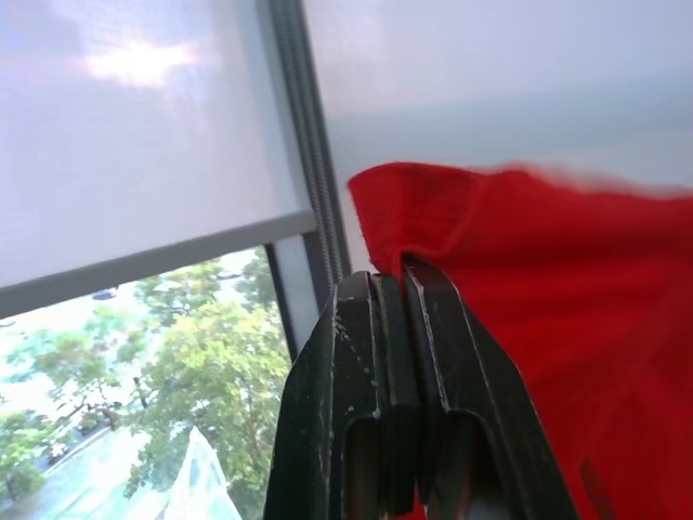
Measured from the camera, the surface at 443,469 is 63 mm away.
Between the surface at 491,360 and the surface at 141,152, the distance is 474 mm.
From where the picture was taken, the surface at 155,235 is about 469 mm away.
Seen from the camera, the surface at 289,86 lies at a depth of 483 mm.
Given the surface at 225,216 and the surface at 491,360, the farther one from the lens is the surface at 225,216.
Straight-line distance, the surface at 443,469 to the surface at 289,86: 484 mm.
